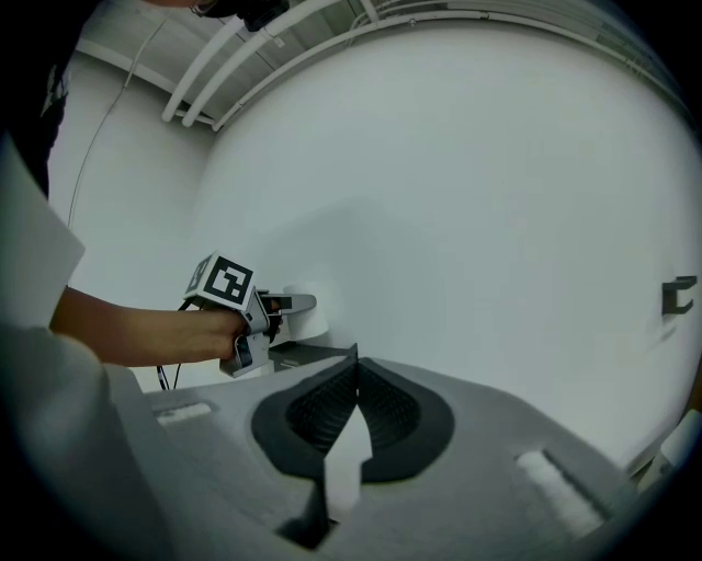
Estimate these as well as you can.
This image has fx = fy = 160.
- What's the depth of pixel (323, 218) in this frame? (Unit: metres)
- 0.401 metres.
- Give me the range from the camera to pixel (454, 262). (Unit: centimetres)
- 28.4 centimetres.
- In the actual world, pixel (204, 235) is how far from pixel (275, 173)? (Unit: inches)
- 23.0 inches.
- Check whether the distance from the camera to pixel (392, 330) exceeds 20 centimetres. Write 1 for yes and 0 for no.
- 1
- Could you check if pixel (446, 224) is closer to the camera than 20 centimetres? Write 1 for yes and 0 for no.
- 0
